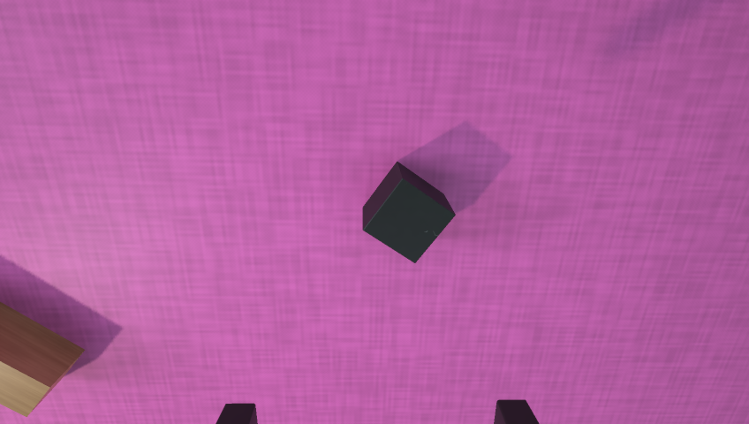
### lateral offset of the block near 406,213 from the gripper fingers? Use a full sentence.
Relative to the jaws, the side-to-side position of the block near 406,213 is 0.8 inches right.

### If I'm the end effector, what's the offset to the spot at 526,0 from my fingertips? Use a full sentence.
The displacement from the fingertips to the spot at 526,0 in the end-effector frame is 3.3 inches right, 5.2 inches up and 5.7 inches forward.

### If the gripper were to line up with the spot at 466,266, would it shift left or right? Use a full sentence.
With respect to the fingers, the spot at 466,266 is located on the right.

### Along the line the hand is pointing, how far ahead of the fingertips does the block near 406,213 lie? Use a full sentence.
The forward offset of the block near 406,213 from the gripper's fingertips along the gripper's axis is 4.4 inches.

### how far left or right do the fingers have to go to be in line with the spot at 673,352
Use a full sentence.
The TCP must translate sideways to align with the spot at 673,352, by 9.0 inches right.

